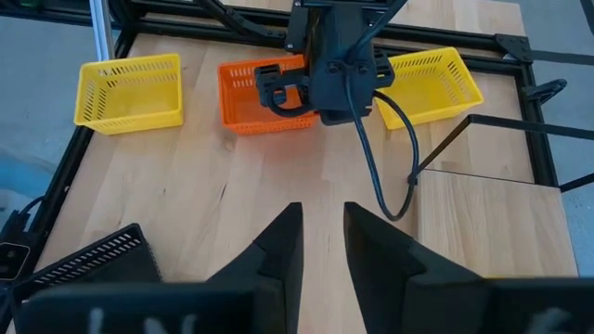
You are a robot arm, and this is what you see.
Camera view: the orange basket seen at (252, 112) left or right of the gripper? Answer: Looks like left.
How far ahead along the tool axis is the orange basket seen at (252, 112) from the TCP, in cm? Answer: Approx. 41.8 cm.
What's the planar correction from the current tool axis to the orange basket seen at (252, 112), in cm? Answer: It's 8.7 cm to the left and 3.8 cm down in the gripper's frame.
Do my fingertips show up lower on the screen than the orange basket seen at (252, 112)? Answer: Yes.
